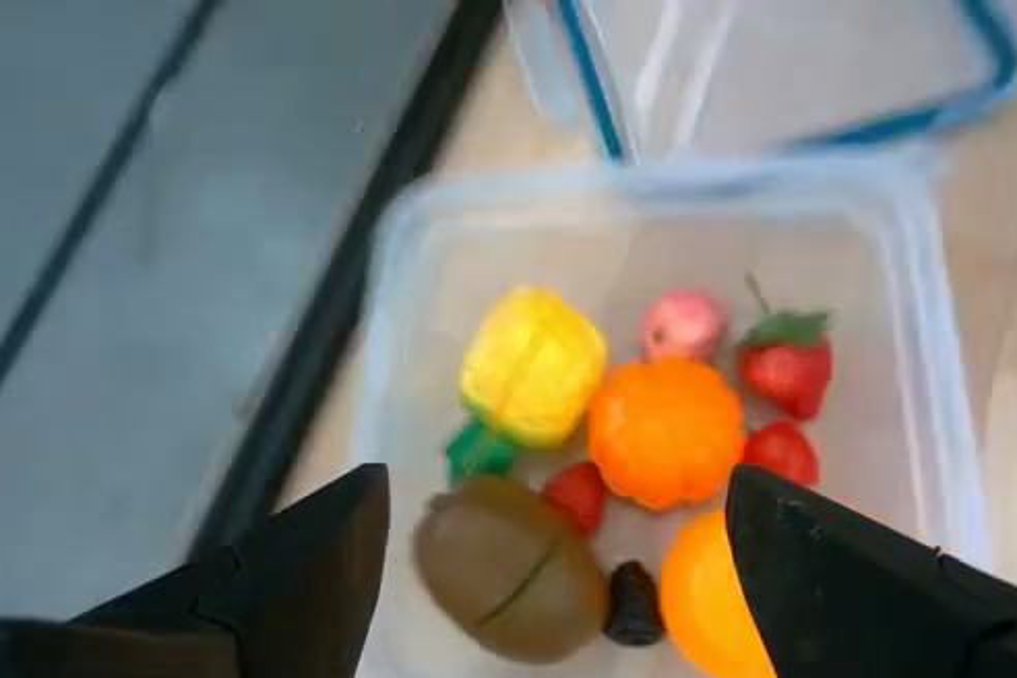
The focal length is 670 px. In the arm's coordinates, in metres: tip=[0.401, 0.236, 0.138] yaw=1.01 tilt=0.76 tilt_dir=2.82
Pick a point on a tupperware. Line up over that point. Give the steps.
Tupperware: at (672, 242)
Spot straight below the gripper: (616, 573)
Gap right in the picture ≈ 0.030 m
Gap up in the picture ≈ 0.132 m
Picture right, in the arm's axes = (cos(yaw), sin(yaw)) = (cos(1.01), sin(1.01)) = (0.532, 0.847)
Picture up, in the arm's axes = (-sin(yaw), cos(yaw)) = (-0.847, 0.532)
Move = gap right * picture right + gap up * picture up = 0.030 * (0.532, 0.847) + 0.132 * (-0.847, 0.532) = (-0.096, 0.096) m
Goal = tip + move = (0.401, 0.236) + (-0.096, 0.096) = (0.305, 0.332) m
Distance to move = sqrt((-0.096)^2 + 0.096^2) = 0.136 m
Lined up to begin with (within 0.02 m)? 0.136 >= 0.02, so no
